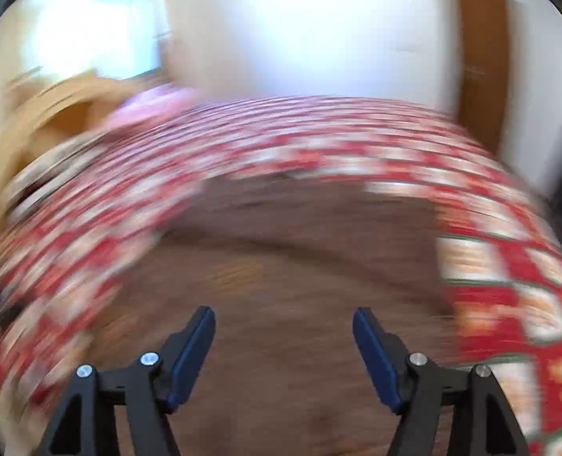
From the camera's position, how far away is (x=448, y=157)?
43.7 cm

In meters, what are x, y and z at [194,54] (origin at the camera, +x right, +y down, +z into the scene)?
(-0.709, -1.454, 1.553)

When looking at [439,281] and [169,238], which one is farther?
[169,238]

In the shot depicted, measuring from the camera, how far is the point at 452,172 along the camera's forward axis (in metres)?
0.38

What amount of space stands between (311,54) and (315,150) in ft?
4.96

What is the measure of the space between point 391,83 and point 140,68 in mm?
1765

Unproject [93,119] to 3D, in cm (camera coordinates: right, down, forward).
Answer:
(-98.0, -60.3, 90.6)

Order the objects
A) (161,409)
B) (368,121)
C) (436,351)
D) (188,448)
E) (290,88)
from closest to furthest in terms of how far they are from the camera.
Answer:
(161,409) < (188,448) < (436,351) < (368,121) < (290,88)

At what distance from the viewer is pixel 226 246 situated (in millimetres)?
272

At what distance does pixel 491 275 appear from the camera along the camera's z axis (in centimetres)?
19.8

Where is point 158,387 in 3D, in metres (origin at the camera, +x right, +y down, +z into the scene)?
(-0.038, 0.048, 0.056)

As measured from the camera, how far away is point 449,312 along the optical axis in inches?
6.82

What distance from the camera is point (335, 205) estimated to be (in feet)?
1.04

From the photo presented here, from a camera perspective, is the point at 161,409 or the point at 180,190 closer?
the point at 161,409

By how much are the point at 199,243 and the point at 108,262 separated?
14.7 centimetres

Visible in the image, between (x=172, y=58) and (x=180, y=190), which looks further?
(x=172, y=58)

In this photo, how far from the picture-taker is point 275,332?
0.19m

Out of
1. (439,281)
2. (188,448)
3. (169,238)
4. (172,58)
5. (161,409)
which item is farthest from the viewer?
(172,58)

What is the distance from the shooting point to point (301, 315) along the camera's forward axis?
19.6 centimetres

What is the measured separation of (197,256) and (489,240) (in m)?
0.38

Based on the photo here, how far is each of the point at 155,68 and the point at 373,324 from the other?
6.213ft

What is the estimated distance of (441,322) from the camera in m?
0.17

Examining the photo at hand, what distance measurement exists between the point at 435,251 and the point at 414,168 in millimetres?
226
